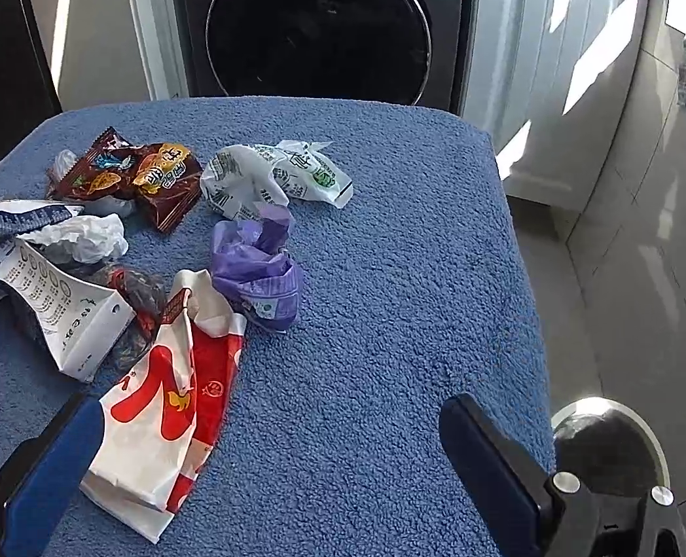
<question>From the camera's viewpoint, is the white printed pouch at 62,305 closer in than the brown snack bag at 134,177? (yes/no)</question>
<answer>Yes.</answer>
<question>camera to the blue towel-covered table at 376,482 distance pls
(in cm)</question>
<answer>17.4 centimeters from the camera.</answer>
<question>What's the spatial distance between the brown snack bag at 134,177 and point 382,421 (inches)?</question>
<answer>Straight line: 9.8 inches.</answer>
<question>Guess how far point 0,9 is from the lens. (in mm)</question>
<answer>It's 622 millimeters away.</answer>
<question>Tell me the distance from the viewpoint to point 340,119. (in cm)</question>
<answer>It's roughly 41.5 centimeters from the lens.</answer>
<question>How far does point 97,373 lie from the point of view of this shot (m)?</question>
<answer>About 0.198 meters from the camera.</answer>
